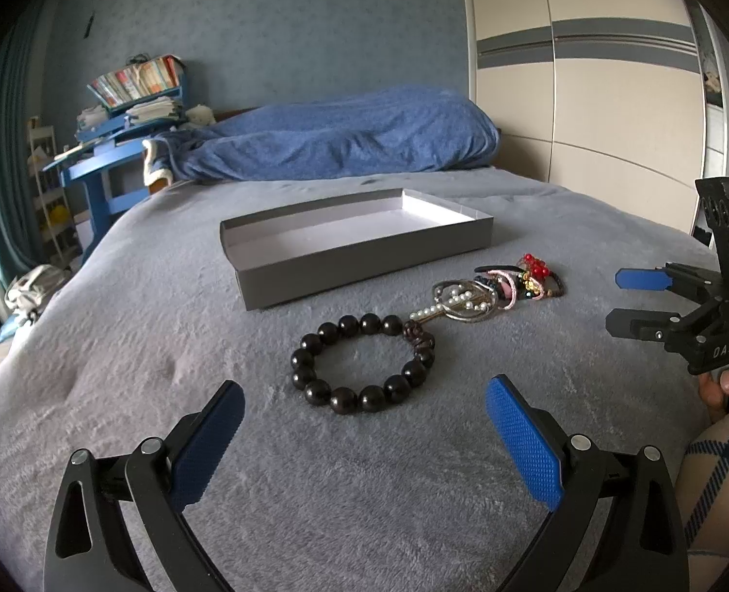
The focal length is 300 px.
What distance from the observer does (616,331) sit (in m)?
0.14

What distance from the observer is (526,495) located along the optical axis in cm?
9.3

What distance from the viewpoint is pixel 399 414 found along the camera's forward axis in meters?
0.14

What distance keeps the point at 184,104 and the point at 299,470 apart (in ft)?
6.08

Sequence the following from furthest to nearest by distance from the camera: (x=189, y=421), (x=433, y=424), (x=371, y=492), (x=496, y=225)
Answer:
1. (x=496, y=225)
2. (x=433, y=424)
3. (x=371, y=492)
4. (x=189, y=421)

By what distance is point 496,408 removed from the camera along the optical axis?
3.94 inches

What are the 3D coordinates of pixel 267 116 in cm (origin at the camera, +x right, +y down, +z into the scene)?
(-42.0, -78.2, 108.5)

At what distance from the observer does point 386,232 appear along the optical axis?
14.89 inches

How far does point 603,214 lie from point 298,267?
71.5 cm

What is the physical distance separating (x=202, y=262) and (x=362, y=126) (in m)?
0.98

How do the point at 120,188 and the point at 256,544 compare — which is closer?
the point at 256,544

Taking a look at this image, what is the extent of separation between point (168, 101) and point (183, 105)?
260 millimetres

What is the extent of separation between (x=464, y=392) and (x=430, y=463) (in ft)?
0.16

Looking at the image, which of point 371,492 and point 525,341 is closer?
point 371,492

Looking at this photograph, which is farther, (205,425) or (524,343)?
(524,343)

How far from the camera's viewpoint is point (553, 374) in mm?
155

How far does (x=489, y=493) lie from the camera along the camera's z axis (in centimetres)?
9.8

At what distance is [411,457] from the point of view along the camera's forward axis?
0.12 m

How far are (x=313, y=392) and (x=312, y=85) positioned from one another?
1.89 meters

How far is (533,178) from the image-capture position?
1.47m

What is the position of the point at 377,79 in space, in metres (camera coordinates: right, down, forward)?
(0.079, -1.381, 1.541)

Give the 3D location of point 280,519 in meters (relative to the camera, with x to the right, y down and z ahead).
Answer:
(-0.034, 0.090, 0.093)

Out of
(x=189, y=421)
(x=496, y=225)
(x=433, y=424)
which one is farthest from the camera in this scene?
(x=496, y=225)
